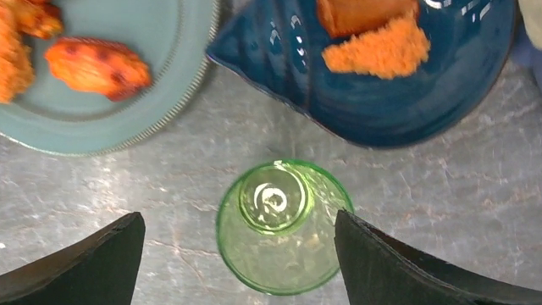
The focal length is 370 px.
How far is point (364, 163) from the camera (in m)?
0.301
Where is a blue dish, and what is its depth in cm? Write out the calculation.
Location: (384, 113)
Edges: (212, 60), (505, 60)
Apparent size = 505 - 212 = 293 px
Actual size ≈ 20.7 cm
Distance = focal length · actual size / apparent size = 370 · 20.7 / 293 = 26.1 cm
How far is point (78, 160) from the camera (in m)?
0.300
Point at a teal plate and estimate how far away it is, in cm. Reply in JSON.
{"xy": [152, 11], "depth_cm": 27.2}
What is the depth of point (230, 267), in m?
0.219
